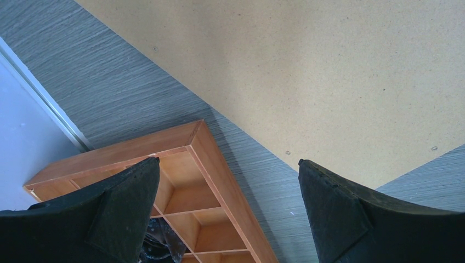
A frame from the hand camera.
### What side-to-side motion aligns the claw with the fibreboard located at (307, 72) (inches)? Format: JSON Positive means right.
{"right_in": 2.8}

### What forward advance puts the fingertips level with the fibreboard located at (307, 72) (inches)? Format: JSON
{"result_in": 3.9}

